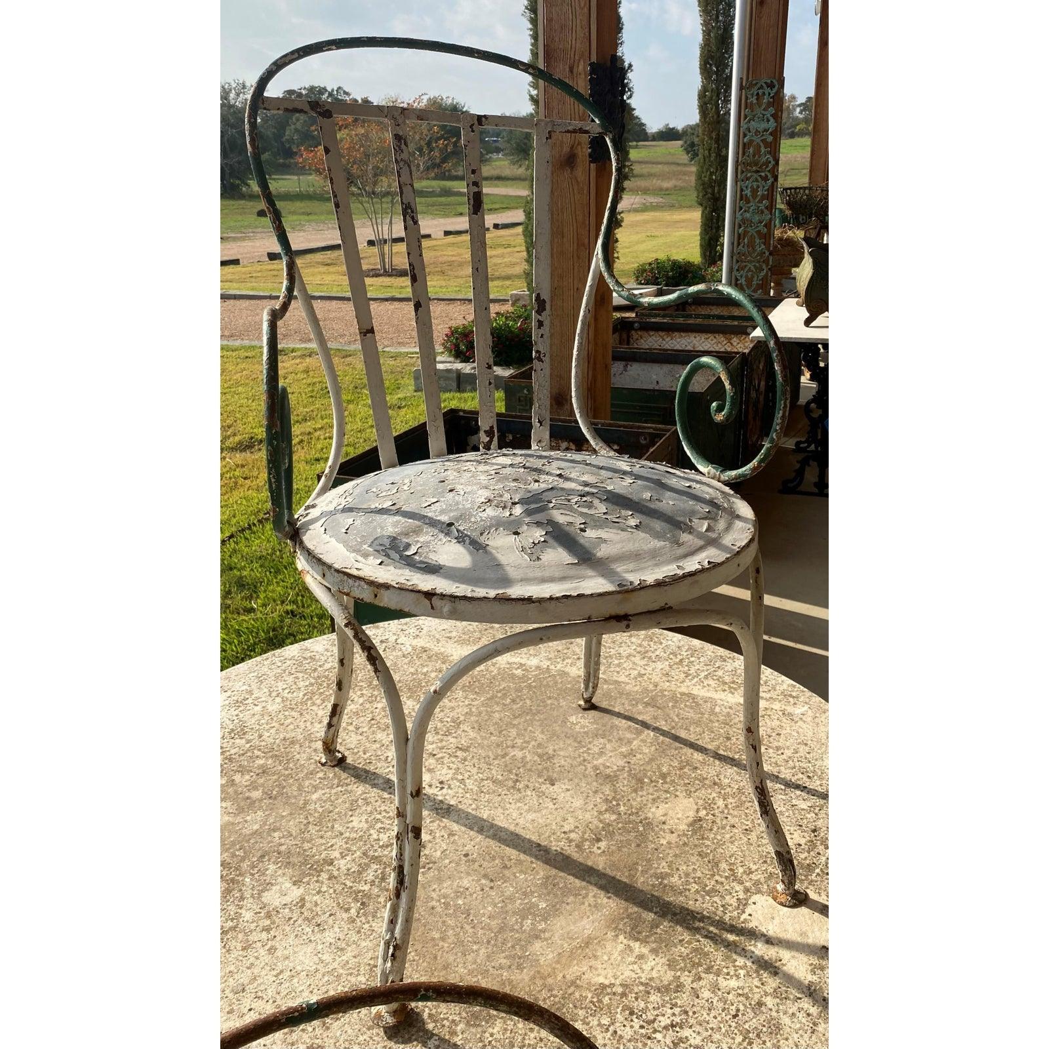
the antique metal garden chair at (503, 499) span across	0.47 metres
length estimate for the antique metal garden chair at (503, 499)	0.87 metres
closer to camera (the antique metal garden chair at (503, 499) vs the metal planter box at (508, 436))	The antique metal garden chair
